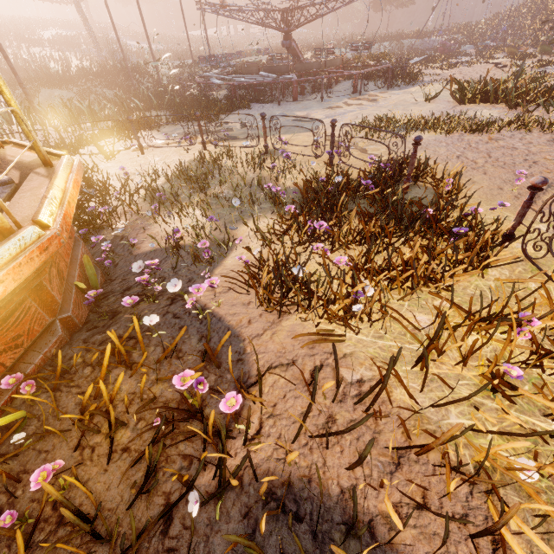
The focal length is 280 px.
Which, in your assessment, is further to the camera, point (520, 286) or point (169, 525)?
point (520, 286)

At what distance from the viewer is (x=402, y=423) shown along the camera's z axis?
1543 millimetres

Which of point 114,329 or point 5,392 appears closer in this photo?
point 5,392

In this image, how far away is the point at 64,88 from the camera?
1809 cm

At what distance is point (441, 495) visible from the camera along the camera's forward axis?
4.54ft

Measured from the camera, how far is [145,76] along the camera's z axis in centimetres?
2095

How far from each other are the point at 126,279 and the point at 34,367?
2052 mm

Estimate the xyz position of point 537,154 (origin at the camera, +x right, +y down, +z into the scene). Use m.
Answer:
(5.61, -2.64, 5.97)

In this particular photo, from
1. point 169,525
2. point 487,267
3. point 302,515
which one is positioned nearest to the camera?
point 302,515

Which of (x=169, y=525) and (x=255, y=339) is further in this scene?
(x=255, y=339)

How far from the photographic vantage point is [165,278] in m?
4.18

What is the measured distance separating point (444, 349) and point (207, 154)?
7731 millimetres

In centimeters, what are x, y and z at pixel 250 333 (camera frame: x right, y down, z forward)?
(-26, 57, 278)

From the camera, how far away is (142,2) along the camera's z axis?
5809 cm

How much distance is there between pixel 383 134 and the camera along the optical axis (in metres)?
8.00

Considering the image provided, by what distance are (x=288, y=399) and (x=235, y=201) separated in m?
4.19

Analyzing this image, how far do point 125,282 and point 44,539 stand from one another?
124 inches

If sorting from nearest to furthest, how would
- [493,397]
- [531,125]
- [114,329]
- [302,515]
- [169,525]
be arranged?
[302,515] → [169,525] → [493,397] → [114,329] → [531,125]

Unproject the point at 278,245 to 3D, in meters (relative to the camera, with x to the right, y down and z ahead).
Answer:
(0.02, -0.50, 4.36)

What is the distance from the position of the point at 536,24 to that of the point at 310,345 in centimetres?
4169

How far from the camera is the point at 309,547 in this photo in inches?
53.4

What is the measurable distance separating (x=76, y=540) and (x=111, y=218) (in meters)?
5.90

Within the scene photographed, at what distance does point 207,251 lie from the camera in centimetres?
421
